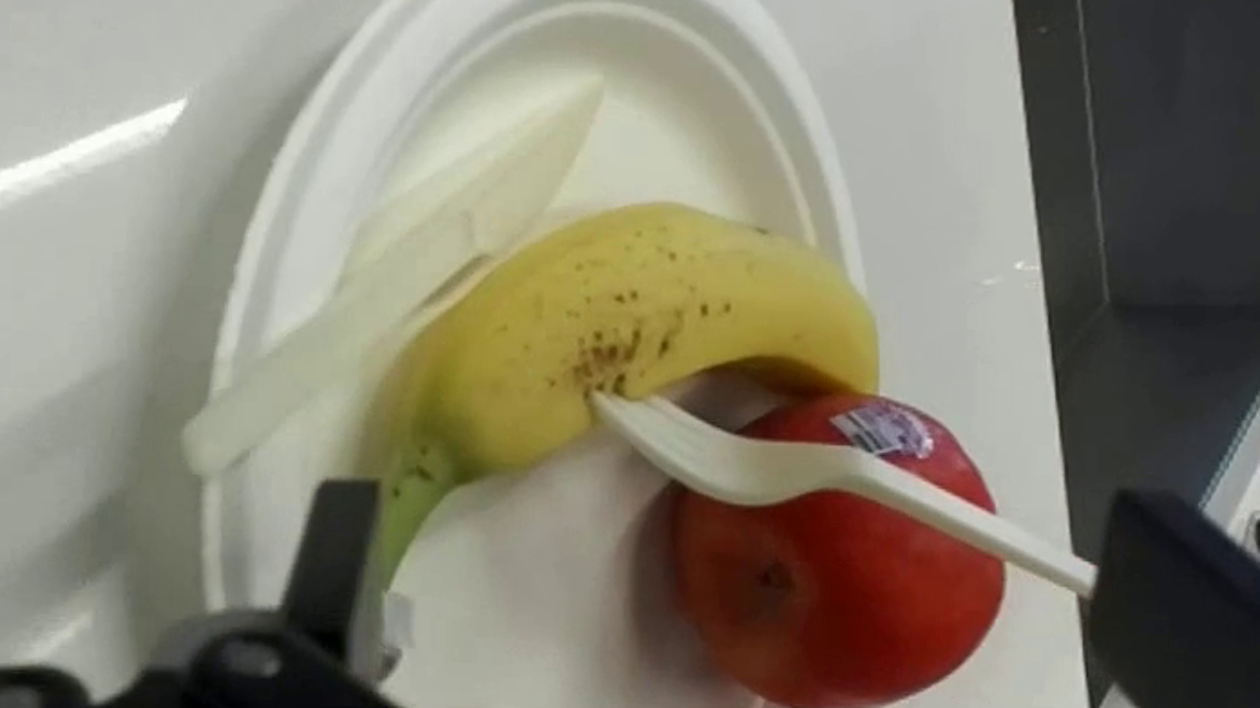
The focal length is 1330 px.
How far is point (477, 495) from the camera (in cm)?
28.2
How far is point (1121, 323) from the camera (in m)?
1.05
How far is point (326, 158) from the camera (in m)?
0.23
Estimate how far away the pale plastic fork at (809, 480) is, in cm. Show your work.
Physical size ~ 10.1 cm
Opposite edges: (606, 427), (1052, 545)
Size in the image = sqrt((1052 - 606)**2 + (545 - 427)**2) = 461 px
Depth = focal length * physical size / size in the image = 1330 * 10.1 / 461 = 29.1 cm
